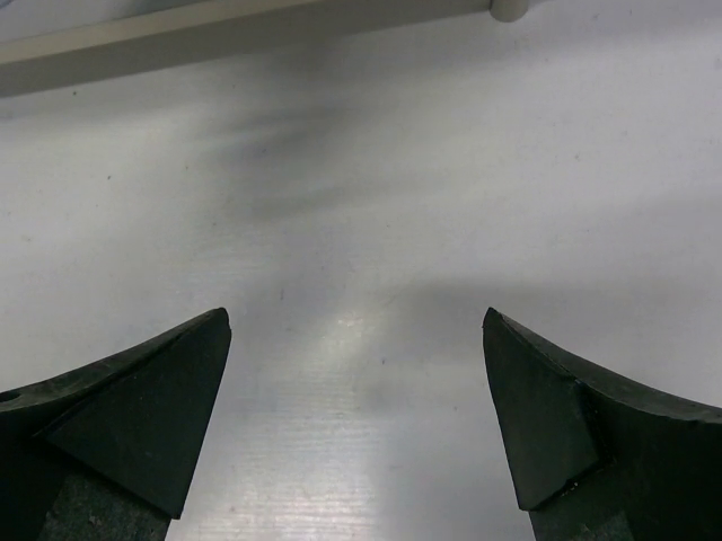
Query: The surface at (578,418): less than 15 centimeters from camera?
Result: yep
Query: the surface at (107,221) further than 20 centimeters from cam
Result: yep
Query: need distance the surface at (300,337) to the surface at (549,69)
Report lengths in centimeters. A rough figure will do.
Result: 22 centimeters
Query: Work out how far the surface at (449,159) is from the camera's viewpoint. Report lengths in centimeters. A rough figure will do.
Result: 27 centimeters
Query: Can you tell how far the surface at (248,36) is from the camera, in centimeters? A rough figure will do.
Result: 33 centimeters
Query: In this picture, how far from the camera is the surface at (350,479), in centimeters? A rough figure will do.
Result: 23 centimeters
